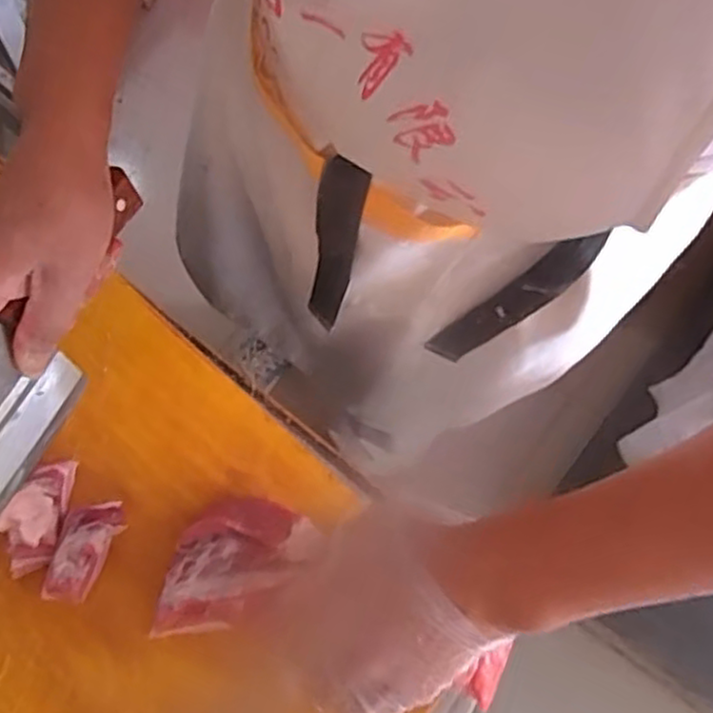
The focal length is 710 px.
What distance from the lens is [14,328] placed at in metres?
0.38

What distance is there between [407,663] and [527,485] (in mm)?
1111

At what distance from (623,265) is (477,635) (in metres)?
0.31

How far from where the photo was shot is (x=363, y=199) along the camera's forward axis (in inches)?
17.86

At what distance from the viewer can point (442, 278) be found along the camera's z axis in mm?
540

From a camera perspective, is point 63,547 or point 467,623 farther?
point 63,547

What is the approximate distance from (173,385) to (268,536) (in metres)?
0.14

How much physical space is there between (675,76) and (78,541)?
421 millimetres

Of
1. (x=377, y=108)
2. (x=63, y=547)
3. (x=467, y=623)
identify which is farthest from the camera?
(x=63, y=547)

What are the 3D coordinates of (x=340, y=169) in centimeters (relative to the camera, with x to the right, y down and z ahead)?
(-1.4, -11.3, 44.0)

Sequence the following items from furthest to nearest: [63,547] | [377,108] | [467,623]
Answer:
[63,547] > [467,623] > [377,108]

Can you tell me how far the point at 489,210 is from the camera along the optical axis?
0.34m

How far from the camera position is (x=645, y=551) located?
1.177 ft

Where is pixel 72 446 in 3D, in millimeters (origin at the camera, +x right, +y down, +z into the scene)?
(-212, 67, 499)

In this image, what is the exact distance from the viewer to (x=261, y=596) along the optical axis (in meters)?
0.47

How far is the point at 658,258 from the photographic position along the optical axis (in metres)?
0.56

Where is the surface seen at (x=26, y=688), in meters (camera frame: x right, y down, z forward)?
(-0.229, 0.230, 0.455)

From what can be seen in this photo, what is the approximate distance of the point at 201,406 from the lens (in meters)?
0.54

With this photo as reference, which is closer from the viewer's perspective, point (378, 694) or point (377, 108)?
point (377, 108)

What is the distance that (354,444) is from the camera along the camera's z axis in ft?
3.96

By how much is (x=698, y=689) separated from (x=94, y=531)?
1242mm

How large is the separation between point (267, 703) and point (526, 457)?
1086 millimetres
